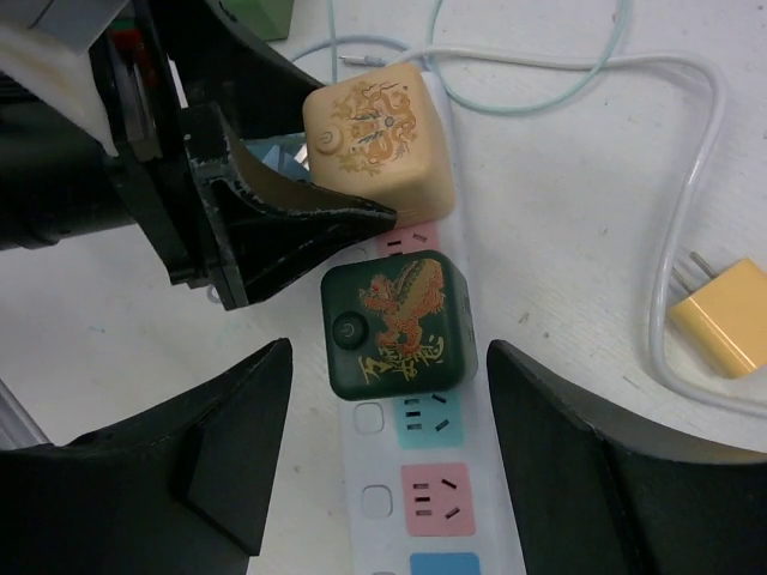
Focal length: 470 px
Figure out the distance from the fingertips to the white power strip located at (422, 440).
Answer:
around 0.101 metres
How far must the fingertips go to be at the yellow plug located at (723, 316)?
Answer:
around 0.164 metres
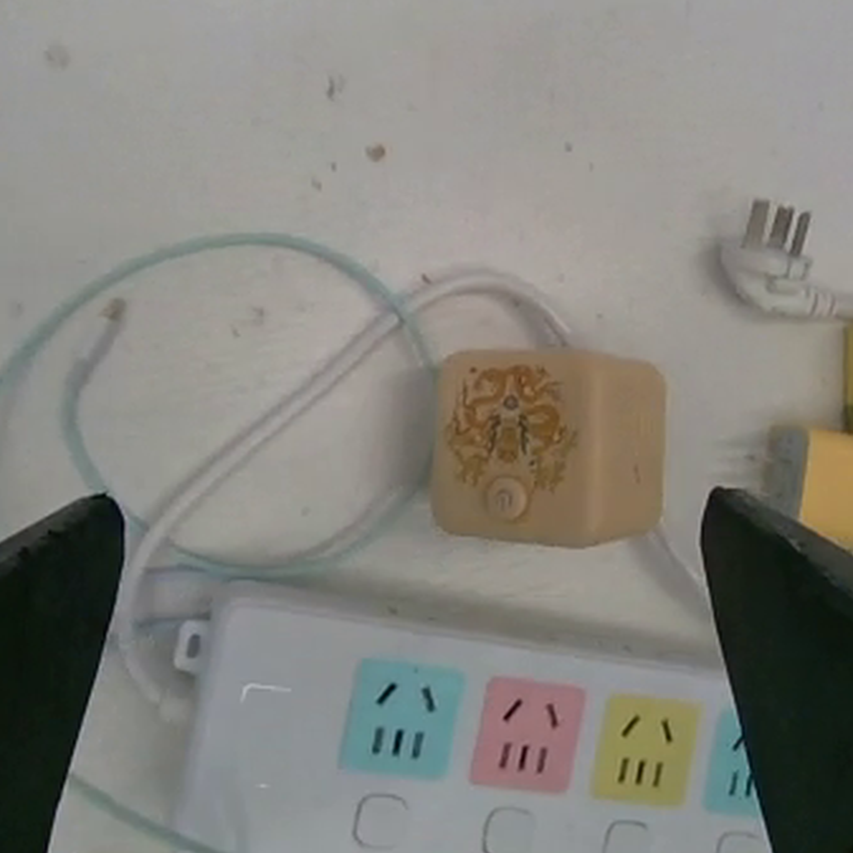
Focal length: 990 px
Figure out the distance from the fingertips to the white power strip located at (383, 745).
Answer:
around 0.178 metres
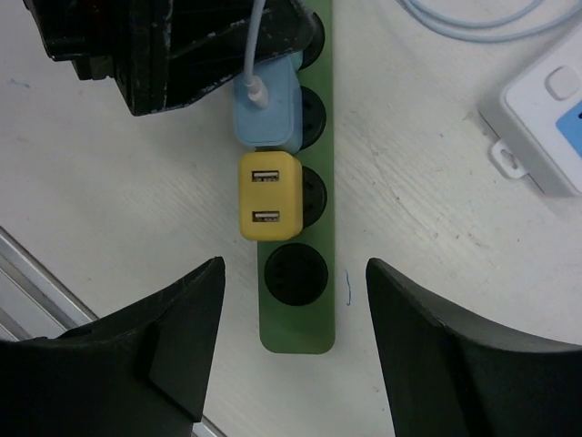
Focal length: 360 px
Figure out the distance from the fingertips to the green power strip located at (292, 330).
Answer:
around 0.072 metres
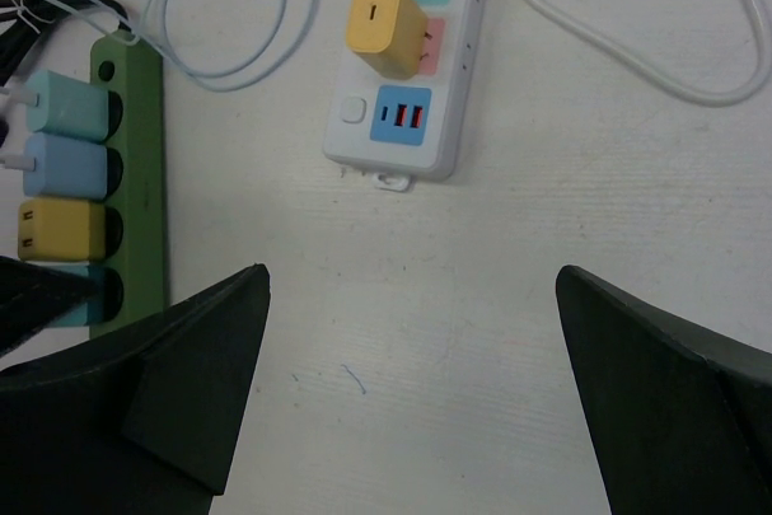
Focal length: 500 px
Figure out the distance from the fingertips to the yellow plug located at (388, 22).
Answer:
around 0.155 metres
